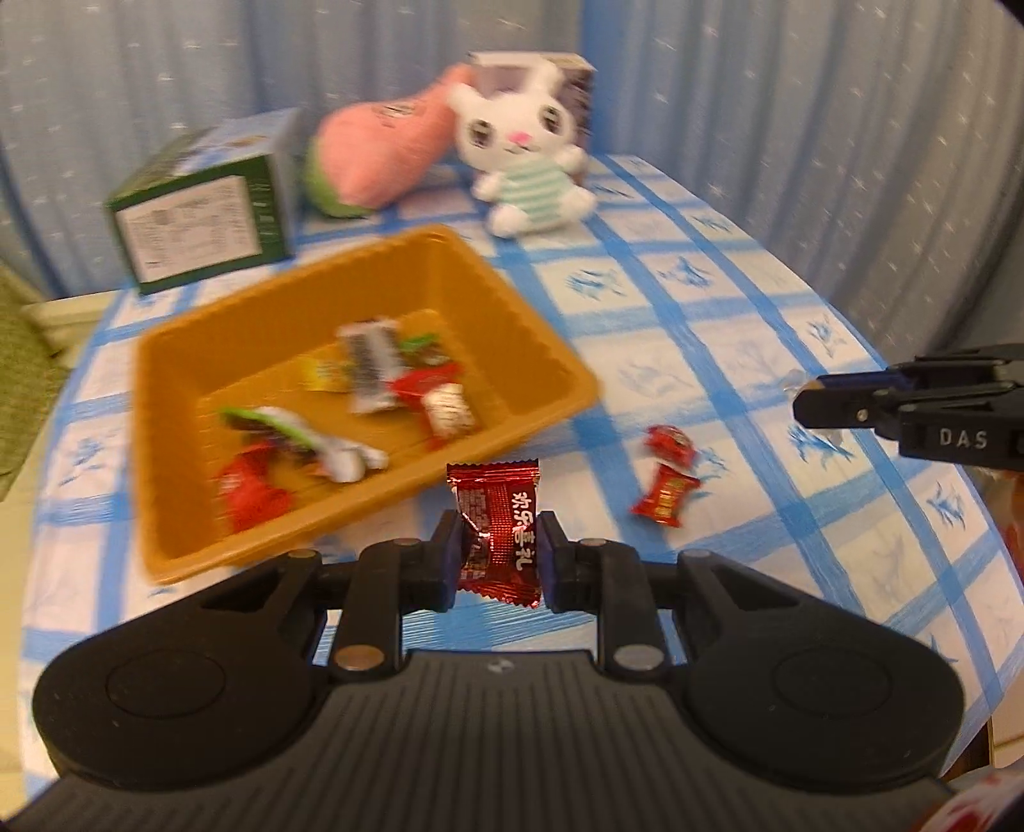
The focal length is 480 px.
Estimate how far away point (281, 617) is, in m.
0.067
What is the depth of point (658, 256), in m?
0.481
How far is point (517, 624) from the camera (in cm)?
23.8
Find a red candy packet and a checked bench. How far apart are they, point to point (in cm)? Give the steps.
Red candy packet: pixel (496, 531), depth ≈ 14.8 cm
Checked bench: pixel (735, 307), depth ≈ 43.0 cm
Difference in the image plane ≈ 27.3 cm
Depth difference = 43.0 − 14.8 = 28.2 cm
Total distance = √(difference in the image plane² + depth difference²) = √(27.3² + 28.2²) = 39.2 cm
